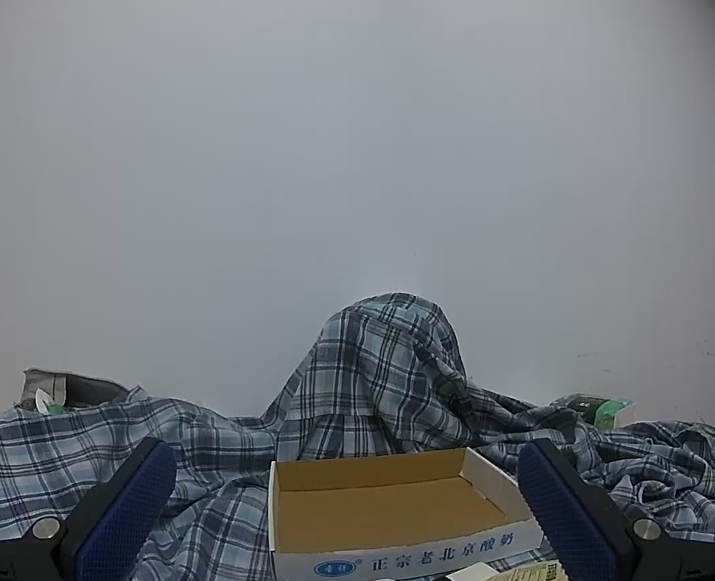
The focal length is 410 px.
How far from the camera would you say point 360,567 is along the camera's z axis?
0.858 ft

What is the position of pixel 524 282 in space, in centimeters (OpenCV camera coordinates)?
(30.1, -1.7, 69.9)

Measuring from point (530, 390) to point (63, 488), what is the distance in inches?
28.83

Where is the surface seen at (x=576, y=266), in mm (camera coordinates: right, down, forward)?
(426, -53, 721)

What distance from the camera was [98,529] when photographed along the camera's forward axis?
0.060m

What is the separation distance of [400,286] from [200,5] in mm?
658

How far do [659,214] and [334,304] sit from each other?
0.793m

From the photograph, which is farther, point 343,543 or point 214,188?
point 214,188

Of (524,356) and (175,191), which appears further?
(524,356)

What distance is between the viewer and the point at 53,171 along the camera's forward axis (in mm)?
561

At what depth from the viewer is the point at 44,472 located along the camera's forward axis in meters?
0.289

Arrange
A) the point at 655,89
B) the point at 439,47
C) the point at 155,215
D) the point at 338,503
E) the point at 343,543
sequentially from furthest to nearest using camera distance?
the point at 655,89 > the point at 439,47 > the point at 155,215 > the point at 338,503 > the point at 343,543

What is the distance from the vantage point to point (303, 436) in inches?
17.62

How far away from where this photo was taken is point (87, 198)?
0.574m

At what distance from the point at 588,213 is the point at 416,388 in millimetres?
540

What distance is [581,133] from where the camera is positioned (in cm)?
73.4

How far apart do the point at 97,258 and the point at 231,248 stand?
9.15 inches

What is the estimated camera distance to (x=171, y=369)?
1.948 ft

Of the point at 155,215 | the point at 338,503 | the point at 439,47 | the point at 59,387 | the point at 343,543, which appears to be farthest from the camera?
the point at 439,47

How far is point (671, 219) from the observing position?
30.68 inches

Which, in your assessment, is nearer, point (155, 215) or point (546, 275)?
point (155, 215)

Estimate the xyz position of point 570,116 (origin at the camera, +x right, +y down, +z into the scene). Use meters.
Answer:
(0.448, -0.375, 0.730)

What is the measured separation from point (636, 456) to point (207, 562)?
487 mm
